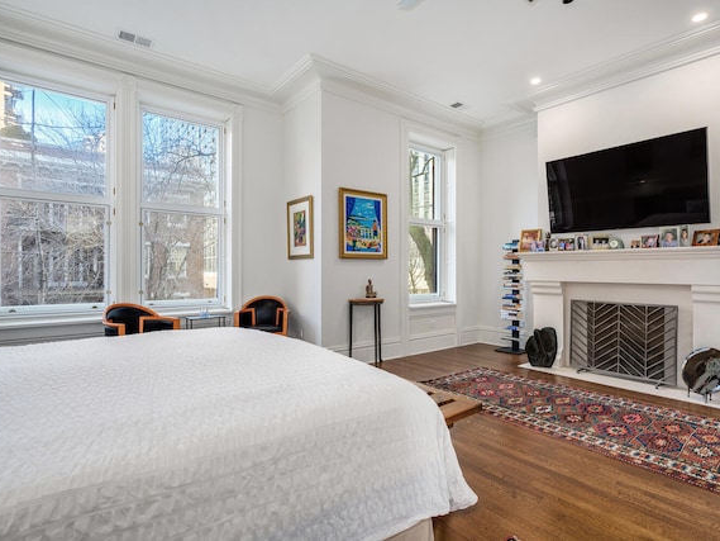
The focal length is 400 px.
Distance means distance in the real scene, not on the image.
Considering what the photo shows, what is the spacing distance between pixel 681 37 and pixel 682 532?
3889 mm

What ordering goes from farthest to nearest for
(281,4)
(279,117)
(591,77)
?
1. (279,117)
2. (591,77)
3. (281,4)

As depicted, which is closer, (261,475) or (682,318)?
(261,475)

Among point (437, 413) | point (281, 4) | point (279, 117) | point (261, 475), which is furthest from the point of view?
point (279, 117)

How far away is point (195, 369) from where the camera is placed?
1.55 metres

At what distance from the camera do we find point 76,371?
1.52 m

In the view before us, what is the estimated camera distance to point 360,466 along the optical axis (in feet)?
3.82

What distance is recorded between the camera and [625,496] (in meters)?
1.90

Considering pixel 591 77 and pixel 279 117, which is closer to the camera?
pixel 591 77

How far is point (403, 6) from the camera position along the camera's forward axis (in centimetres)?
291

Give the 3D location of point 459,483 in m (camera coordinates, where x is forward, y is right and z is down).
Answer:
(1.39, 0.35, 0.74)

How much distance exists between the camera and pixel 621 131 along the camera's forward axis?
157 inches

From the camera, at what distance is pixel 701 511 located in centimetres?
176

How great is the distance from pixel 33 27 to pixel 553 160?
5092mm

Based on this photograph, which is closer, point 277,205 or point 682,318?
point 682,318

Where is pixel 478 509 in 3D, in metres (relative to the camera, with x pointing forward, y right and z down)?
(1.82, 0.55, 1.10)

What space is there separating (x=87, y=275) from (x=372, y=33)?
344 cm

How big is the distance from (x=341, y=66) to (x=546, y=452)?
3843 mm

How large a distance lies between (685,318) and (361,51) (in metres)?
3.88

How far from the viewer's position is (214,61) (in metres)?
4.03

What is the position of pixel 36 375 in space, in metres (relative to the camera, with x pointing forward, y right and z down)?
(1.47, -1.15, 0.37)

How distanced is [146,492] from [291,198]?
4.13m

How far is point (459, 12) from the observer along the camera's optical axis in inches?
126
